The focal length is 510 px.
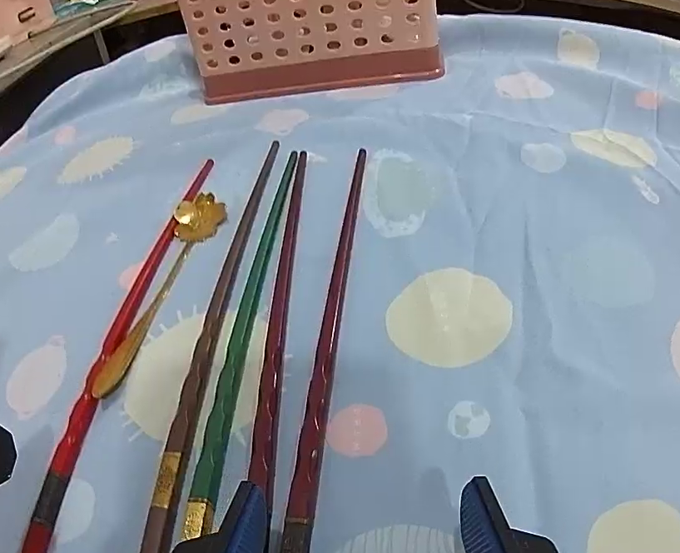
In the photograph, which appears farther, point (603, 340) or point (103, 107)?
point (103, 107)

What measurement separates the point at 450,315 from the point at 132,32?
2.782ft

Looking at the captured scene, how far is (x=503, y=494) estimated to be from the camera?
134mm

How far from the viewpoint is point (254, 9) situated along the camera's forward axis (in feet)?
1.097

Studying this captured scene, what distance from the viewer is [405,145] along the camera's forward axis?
0.922 ft

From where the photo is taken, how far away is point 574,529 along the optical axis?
4.81 inches

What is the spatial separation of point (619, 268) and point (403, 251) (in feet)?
0.304

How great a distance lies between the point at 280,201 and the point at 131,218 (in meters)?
0.089

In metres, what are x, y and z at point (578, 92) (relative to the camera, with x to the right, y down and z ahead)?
(0.162, -0.135, 0.319)

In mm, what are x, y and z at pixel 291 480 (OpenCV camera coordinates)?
(-15, 62, 149)

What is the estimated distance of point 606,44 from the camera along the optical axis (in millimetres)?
350

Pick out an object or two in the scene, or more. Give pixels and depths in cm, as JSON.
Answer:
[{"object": "gold flower spoon", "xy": [149, 306], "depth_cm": 21.9}, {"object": "red chopstick", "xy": [74, 432], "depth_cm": 17.1}, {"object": "blue planet-print cloth", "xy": [611, 306], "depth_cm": 17.9}, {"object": "brown chopstick", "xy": [206, 344], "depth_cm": 19.5}, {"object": "pink perforated utensil holder", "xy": [309, 16], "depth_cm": 33.3}]

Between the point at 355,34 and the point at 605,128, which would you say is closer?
the point at 605,128

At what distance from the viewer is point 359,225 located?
0.772ft

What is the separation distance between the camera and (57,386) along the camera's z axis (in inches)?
7.61

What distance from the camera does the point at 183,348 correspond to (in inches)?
7.75

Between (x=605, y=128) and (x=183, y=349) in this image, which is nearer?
(x=183, y=349)

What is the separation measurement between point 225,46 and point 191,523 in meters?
0.339
